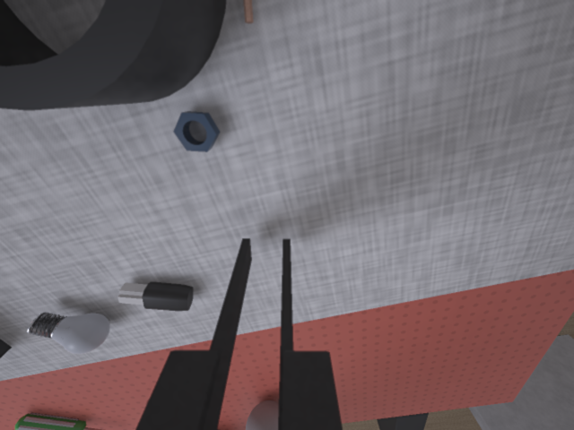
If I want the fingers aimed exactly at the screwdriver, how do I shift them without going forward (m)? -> 0.227 to the left, 0.213 down
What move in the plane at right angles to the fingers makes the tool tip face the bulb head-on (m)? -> 0.126 to the left, 0.055 down
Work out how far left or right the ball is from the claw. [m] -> 0.010 to the left
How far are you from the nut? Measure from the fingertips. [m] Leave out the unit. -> 0.070
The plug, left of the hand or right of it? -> left
